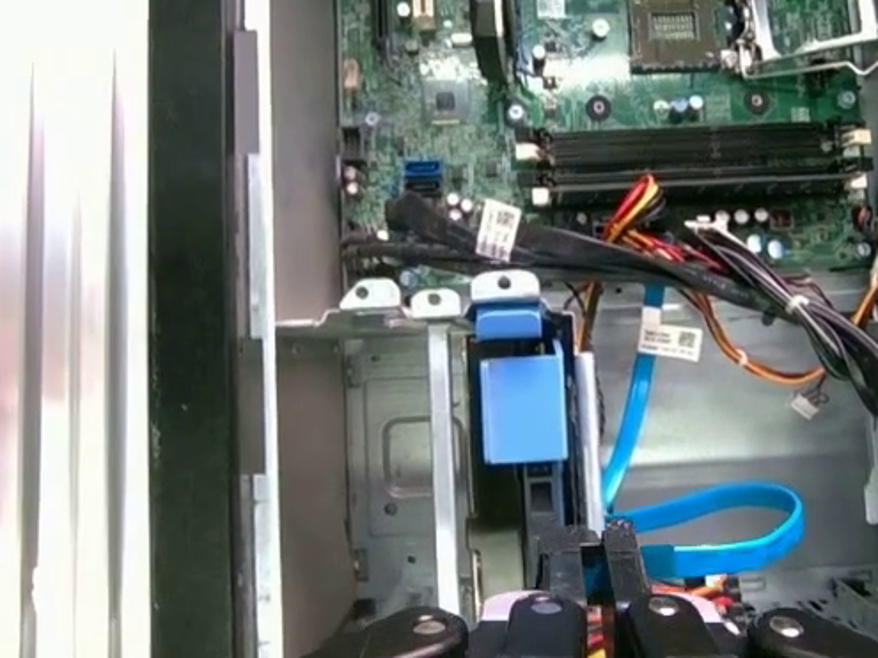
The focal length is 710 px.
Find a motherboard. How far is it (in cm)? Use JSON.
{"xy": [552, 13], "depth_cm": 33.3}
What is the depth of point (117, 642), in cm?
31.8
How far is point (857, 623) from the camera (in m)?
0.286
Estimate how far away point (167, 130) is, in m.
0.164
